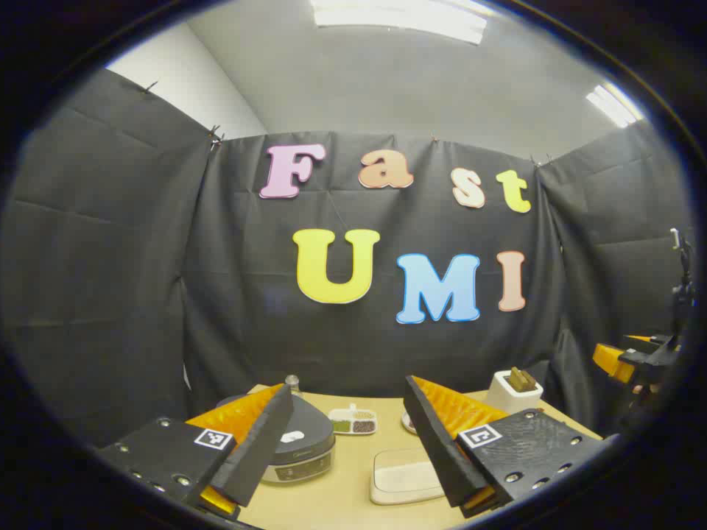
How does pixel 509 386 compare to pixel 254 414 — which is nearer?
pixel 254 414

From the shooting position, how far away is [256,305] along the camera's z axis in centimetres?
101.2

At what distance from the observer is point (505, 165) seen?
108.1 cm

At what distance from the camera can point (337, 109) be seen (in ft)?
8.420

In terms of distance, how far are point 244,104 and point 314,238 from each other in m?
3.029

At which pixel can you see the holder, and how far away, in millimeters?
[509, 394], 522 millimeters

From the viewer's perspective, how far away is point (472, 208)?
1.040m

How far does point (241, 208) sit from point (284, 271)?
44.3 cm

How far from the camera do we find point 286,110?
8.537ft

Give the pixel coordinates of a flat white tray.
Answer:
[401,475]

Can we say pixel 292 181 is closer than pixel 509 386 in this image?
No

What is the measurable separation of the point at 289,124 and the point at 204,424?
3.879 meters

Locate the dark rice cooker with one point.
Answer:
(305, 442)

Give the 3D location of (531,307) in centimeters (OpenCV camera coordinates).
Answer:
(96.7, 25.2, 98.5)

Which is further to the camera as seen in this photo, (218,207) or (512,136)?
(512,136)

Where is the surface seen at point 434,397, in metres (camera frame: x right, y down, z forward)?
(0.054, 0.099, 0.125)

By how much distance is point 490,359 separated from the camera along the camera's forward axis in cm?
96.1

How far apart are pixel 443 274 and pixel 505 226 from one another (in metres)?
0.484

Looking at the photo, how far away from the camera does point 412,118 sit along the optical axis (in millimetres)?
2544

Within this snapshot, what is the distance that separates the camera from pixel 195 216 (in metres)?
1.049
